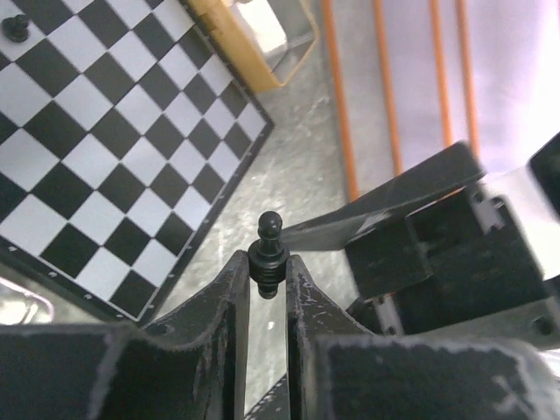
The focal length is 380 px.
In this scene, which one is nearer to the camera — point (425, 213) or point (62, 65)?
point (425, 213)

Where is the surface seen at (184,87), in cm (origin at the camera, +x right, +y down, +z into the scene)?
(-9.1, -11.7, 36.2)

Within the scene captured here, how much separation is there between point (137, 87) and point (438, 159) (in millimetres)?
255

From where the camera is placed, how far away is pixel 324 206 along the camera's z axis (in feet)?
1.831

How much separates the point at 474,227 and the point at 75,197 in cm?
27.6

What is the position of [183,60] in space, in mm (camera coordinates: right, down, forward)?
(-92, -143, 363)

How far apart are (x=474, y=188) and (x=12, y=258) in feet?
0.978

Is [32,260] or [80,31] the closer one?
[32,260]

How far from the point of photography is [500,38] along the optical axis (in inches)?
23.52

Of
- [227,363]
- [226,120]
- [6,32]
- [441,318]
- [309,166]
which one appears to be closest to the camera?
[227,363]

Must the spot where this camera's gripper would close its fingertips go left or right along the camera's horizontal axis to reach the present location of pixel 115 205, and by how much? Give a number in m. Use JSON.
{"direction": "left", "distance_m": 0.130}

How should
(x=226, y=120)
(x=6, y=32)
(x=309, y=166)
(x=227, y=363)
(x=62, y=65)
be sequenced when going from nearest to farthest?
(x=227, y=363), (x=6, y=32), (x=62, y=65), (x=226, y=120), (x=309, y=166)

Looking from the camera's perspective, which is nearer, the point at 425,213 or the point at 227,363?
the point at 227,363

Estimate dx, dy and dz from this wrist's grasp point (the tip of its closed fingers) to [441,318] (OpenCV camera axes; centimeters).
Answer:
(9.4, 4.2, 5.9)

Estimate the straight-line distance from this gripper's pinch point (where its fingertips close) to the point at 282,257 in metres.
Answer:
0.015

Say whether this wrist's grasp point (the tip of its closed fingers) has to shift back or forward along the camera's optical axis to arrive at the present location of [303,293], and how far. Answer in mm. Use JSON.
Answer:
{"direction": "back", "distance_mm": 52}

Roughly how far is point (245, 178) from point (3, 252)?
0.807 feet

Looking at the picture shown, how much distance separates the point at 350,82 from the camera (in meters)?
0.604

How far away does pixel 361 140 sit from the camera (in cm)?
62.5

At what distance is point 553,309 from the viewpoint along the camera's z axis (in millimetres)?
173

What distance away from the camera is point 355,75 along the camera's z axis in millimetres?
617

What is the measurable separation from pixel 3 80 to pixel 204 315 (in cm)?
26.6

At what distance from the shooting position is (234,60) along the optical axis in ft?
1.345

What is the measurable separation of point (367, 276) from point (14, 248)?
237mm

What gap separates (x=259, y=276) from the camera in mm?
139

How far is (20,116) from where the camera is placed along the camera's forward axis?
26.2 cm

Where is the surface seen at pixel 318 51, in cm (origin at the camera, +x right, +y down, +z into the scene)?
(5.8, -23.4, 55.6)
